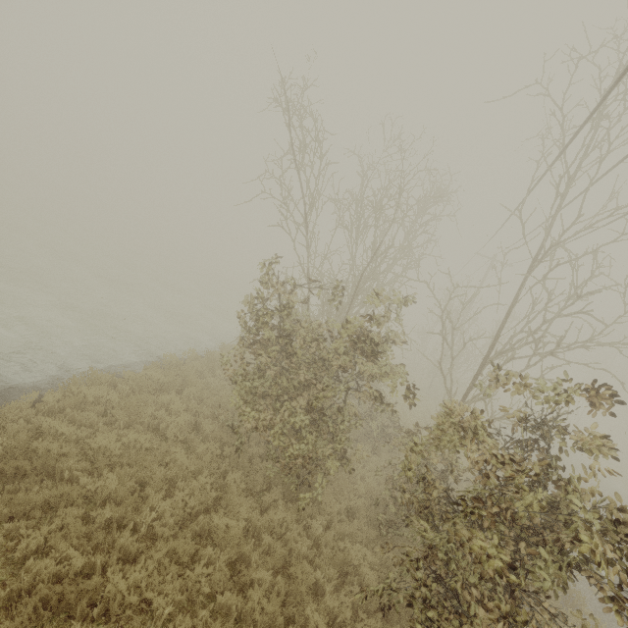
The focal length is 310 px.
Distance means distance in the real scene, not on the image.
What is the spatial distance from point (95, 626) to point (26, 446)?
3.58 m

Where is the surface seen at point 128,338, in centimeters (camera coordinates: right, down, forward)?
(-834, 108, 1408)

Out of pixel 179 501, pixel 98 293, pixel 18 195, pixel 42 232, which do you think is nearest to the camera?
pixel 179 501

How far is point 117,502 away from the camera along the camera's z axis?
6066mm

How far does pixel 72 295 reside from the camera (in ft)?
54.3

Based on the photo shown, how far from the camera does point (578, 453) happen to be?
2580cm

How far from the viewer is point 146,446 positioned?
7430 millimetres

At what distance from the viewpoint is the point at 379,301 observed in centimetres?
644

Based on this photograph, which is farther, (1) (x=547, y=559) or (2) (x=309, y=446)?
(2) (x=309, y=446)

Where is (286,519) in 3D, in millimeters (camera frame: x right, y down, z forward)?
(-625, 4593, 7016)

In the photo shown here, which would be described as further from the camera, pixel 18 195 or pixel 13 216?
pixel 18 195

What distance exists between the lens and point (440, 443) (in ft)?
16.4

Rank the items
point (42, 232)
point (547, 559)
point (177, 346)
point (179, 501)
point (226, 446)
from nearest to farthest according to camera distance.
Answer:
point (547, 559)
point (179, 501)
point (226, 446)
point (177, 346)
point (42, 232)

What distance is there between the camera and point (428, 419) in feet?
59.7

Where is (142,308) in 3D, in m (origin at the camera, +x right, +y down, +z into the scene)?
(-10.33, -0.33, 18.94)

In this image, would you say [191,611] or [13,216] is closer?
[191,611]

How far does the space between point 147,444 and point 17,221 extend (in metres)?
30.4

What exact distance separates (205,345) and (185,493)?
409 inches

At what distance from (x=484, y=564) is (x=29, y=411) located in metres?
9.10

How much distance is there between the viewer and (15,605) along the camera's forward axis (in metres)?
4.30

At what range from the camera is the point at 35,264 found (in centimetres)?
1884
